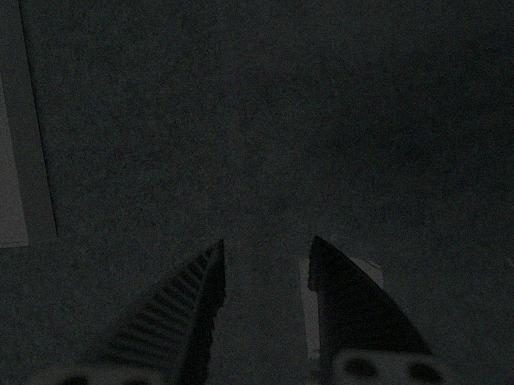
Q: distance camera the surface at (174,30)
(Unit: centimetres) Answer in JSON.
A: {"answer_cm": 20.1}
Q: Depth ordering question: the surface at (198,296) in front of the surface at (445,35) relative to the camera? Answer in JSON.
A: {"answer": true}
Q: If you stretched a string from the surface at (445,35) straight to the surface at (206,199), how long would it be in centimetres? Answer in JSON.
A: {"answer_cm": 13.6}
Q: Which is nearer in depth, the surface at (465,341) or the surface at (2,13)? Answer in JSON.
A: {"answer": "surface at (465,341)"}
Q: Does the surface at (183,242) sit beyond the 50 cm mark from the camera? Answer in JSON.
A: {"answer": false}
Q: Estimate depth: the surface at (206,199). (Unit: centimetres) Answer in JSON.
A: {"answer_cm": 20.5}
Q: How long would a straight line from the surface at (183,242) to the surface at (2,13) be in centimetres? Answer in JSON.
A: {"answer_cm": 18.2}
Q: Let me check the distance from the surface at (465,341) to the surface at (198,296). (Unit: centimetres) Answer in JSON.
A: {"answer_cm": 12.9}
